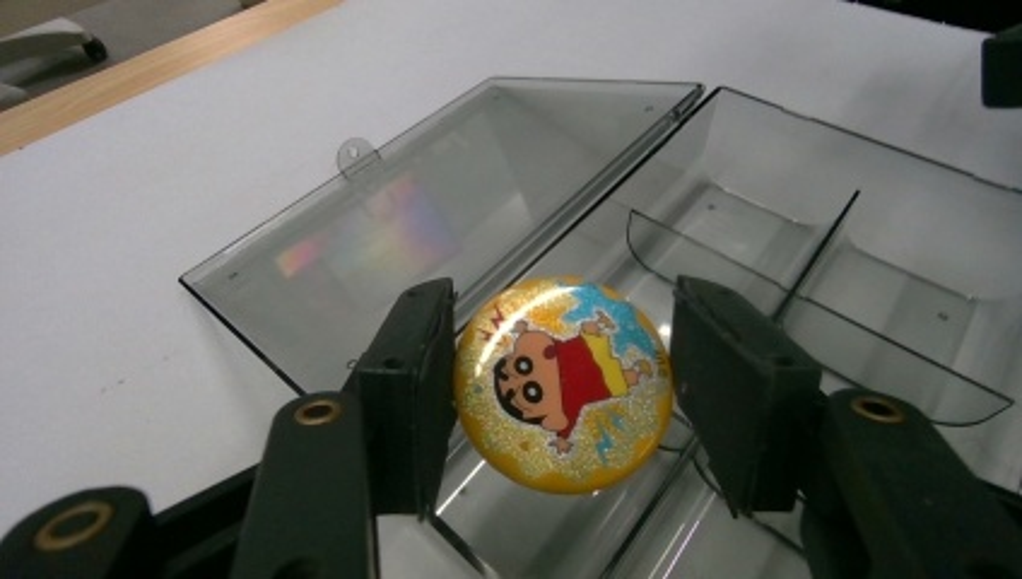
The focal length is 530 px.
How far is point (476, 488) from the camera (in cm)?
15.3
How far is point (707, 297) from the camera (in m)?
0.08
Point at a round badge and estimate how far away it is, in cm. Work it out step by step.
Location: (562, 367)
Edges: (456, 384), (668, 384)
Size in the image = 668 - 456 = 212 px
True size: about 3.7 cm
Distance from the camera = focal length * true size / size in the image = 530 * 3.7 / 212 = 9.2 cm
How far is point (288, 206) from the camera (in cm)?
22.9
